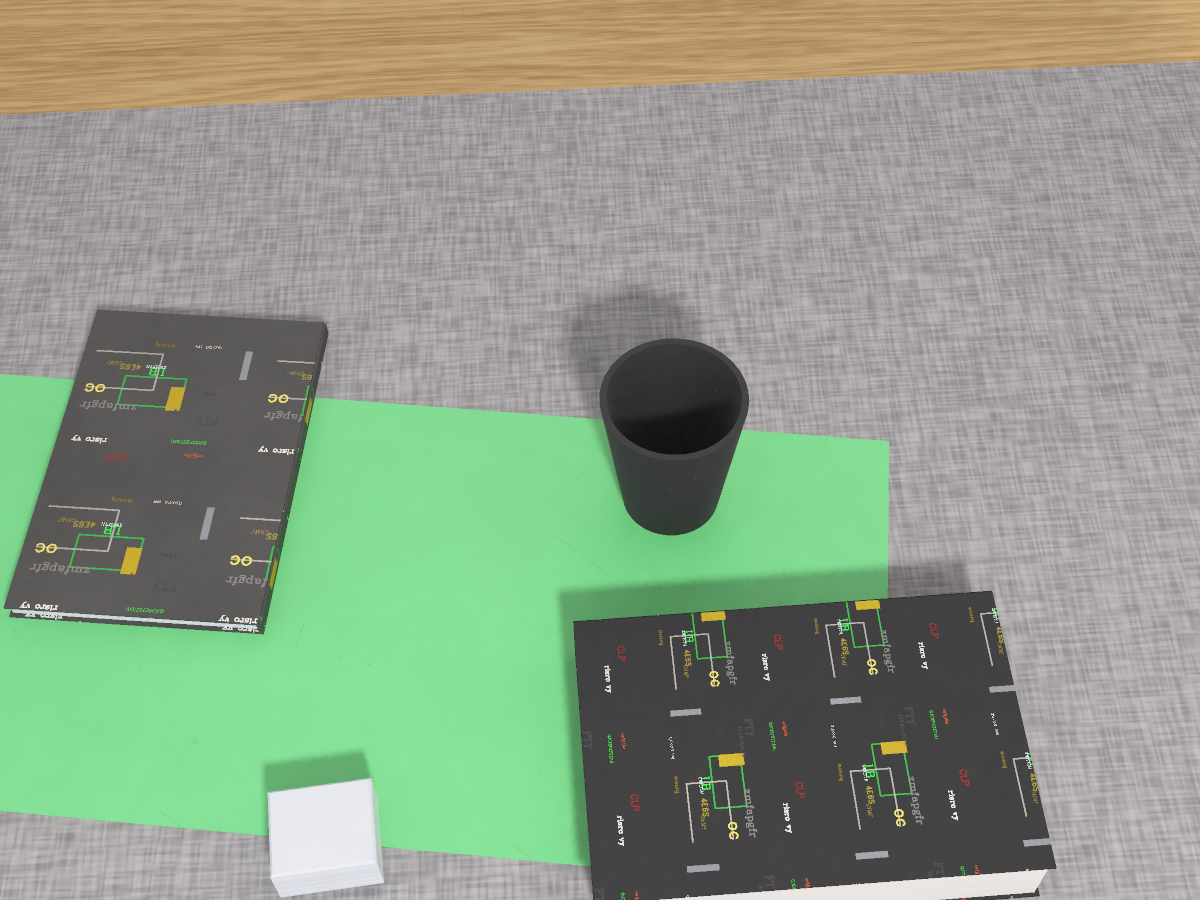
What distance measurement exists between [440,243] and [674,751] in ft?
1.07

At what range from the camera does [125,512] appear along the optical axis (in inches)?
30.90

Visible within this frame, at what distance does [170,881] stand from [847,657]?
0.30 metres

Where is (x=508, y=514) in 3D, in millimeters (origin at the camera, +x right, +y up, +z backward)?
(-43, -30, -792)

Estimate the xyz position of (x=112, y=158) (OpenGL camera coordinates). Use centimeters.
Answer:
(-26.8, 16.0, -92.4)

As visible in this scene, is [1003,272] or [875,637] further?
[1003,272]

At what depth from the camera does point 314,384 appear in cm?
82.9

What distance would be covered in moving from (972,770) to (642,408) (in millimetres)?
219

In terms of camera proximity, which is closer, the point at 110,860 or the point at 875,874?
the point at 875,874

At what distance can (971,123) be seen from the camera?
0.93m

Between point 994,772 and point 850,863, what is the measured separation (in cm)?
7.2

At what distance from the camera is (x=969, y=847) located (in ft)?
2.18

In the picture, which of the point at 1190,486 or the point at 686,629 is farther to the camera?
the point at 1190,486

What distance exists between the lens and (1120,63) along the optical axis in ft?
7.24

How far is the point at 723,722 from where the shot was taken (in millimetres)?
695

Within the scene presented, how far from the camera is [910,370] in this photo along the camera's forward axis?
836 mm

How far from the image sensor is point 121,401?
32.30 inches
